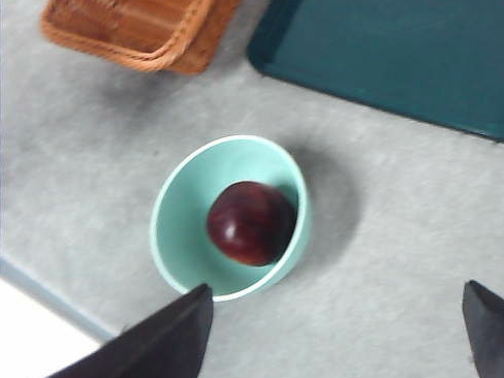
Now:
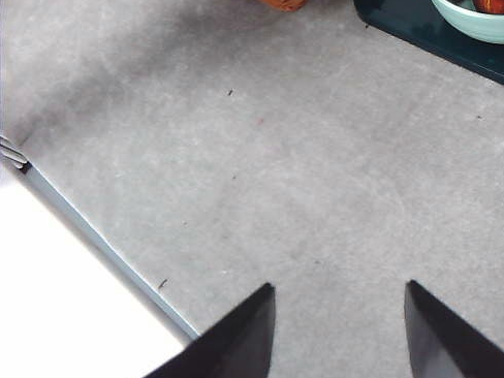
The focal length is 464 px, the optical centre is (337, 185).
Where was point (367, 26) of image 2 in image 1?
[262, 77]
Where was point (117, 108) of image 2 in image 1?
[59, 185]
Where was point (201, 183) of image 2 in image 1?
[143, 236]
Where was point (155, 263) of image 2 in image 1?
[114, 314]
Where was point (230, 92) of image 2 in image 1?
[156, 152]
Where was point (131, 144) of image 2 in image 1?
[77, 213]
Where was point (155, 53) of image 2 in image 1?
[85, 129]
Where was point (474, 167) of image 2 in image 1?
[362, 179]
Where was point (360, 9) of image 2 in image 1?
[255, 64]
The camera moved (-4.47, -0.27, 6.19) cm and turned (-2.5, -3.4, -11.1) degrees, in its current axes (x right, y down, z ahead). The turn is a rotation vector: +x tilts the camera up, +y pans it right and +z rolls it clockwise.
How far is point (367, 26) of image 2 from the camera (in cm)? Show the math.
Match in image 1: (262, 77)
Lens distortion: small
With the camera's turn undone = (262, 77) rotated by (2.5, 3.4, 11.1) degrees = (313, 46)
Shift in x = 313 - 367 = -54 px
Pixels from centre = 313 - 337 = -24 px
Depth = (focal length * move right - pixels from centre * move ahead) / shift = (464 * (-4.47) - (-24) * 6.19) / (-54) = (-2074.08 - (-148.56)) / (-54) = -1925.52 / (-54) = 35.7 cm
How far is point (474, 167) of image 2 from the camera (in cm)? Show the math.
Match in image 1: (362, 179)
Lens distortion: small
With the camera's turn undone = (362, 179) rotated by (2.5, 3.4, 11.1) degrees = (392, 166)
Shift in x = 392 - 474 = -82 px
Pixels from centre = 392 - 337 = 55 px
Depth = (focal length * move right - pixels from centre * move ahead) / shift = (464 * (-4.47) - 55 * 6.19) / (-82) = (-2074.08 - 340.45) / (-82) = -2414.53 / (-82) = 29.4 cm
